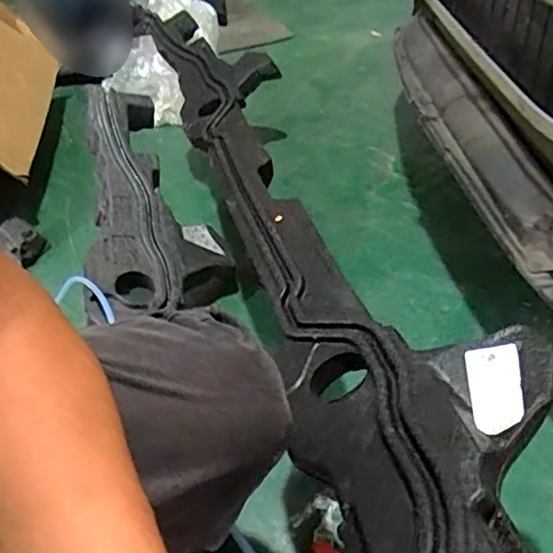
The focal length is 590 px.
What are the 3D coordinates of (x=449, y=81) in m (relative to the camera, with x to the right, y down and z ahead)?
(0.306, -0.344, 1.041)

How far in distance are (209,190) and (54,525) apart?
0.99 metres

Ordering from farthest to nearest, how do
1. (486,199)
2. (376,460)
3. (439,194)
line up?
(439,194) → (486,199) → (376,460)

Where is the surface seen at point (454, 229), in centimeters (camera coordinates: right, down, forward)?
(32.3, -8.5, 107.3)

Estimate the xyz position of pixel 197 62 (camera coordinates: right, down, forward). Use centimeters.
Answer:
(-18.5, -49.9, 137.8)

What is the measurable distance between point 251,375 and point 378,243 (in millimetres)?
657

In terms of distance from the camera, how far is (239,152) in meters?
0.99

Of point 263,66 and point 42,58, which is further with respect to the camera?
point 42,58

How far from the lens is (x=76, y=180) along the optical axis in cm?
137.3

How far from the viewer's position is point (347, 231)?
1.09 m

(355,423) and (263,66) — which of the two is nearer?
(355,423)

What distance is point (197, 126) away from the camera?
4.009 feet

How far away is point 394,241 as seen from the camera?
1046mm

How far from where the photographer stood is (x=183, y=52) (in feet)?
4.70

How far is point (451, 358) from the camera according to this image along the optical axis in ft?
1.66

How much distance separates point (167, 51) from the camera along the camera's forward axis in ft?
4.81

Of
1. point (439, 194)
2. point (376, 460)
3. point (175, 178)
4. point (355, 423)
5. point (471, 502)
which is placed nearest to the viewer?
point (471, 502)

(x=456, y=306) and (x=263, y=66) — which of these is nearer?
(x=456, y=306)

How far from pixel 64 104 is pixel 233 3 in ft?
3.25

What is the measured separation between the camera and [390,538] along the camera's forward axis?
0.39m

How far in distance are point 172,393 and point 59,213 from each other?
950mm

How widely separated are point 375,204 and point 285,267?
45.9 cm

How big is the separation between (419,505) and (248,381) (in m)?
0.14
